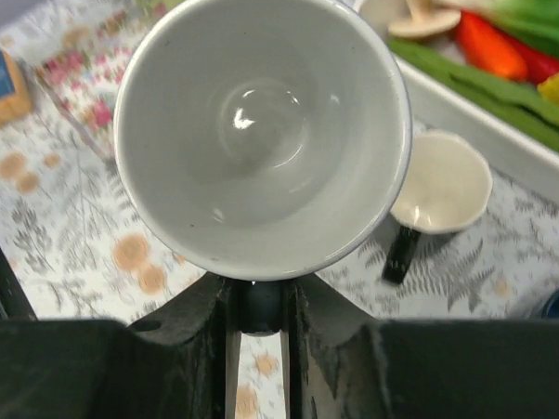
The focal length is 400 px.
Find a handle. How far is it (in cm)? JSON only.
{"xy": [405, 244], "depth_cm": 28.7}
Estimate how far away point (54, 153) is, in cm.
50.1
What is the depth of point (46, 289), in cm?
42.3
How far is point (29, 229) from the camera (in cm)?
45.8
